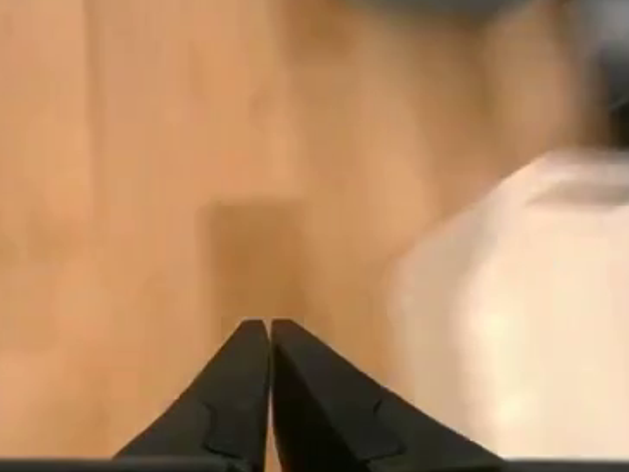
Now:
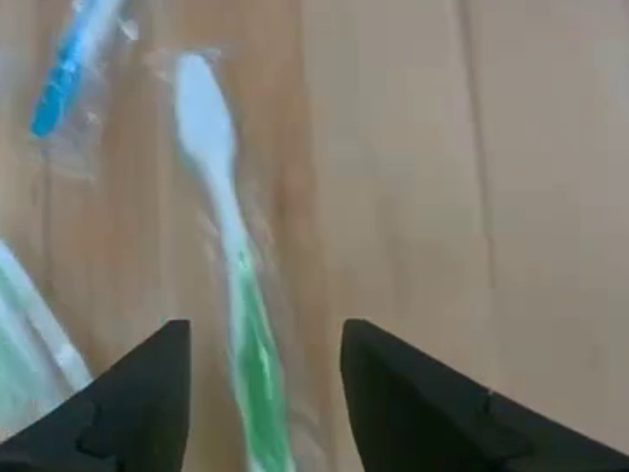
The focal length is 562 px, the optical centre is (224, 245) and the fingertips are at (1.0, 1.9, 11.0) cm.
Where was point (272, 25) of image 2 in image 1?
out of view
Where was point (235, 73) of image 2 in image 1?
out of view
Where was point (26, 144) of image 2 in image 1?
out of view
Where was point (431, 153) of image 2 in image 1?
[62, 167]
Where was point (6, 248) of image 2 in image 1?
out of view
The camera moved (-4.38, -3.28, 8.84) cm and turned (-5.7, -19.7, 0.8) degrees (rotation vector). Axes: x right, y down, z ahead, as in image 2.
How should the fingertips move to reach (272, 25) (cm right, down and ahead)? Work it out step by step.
Same point in image 1: out of view, so can't triangulate
Depth by eye ≈ 16.4 cm
Right of the camera = (x - centre x) * depth / focal length = (272 - 224) * 16.4 / 562 = 1.4 cm
Down from the camera = (y - centre y) * depth / focal length = (25 - 245) * 16.4 / 562 = -6.4 cm
From the fingertips = (right, down, depth) - fingertips = (1.4, -6.4, 16.4) - (1.0, 1.9, 11.0) = (0.4, -8.3, 5.4) cm
Would closing now pinch that exact spot? no
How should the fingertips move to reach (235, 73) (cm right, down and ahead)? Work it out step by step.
Same point in image 1: out of view, so can't triangulate
Depth by eye ≈ 16.3 cm
Right of the camera = (x - centre x) * depth / focal length = (235 - 224) * 16.3 / 562 = 0.3 cm
Down from the camera = (y - centre y) * depth / focal length = (73 - 245) * 16.3 / 562 = -5.0 cm
From the fingertips = (right, down, depth) - fingertips = (0.3, -5.0, 16.3) - (1.0, 1.9, 11.0) = (-0.7, -6.9, 5.3) cm
Would closing now pinch that exact spot? no
